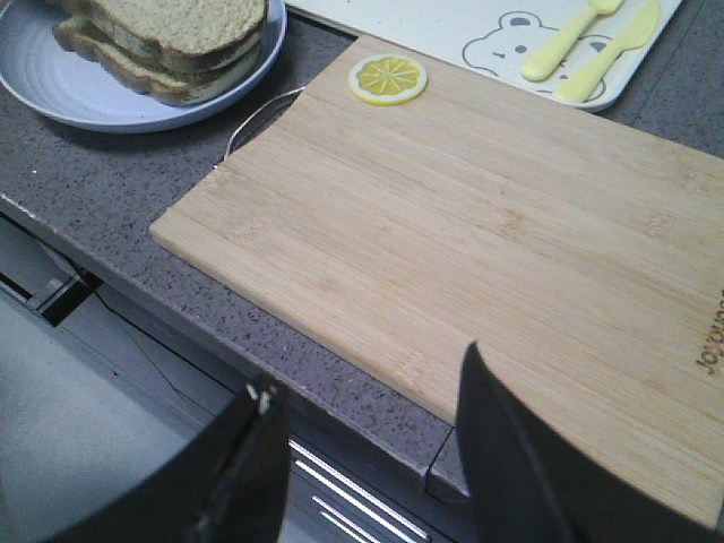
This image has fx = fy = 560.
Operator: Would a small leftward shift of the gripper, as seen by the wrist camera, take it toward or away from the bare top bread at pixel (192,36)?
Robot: Toward
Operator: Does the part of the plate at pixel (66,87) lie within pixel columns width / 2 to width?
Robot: No
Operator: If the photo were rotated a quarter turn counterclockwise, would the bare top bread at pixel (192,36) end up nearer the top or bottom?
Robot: Bottom
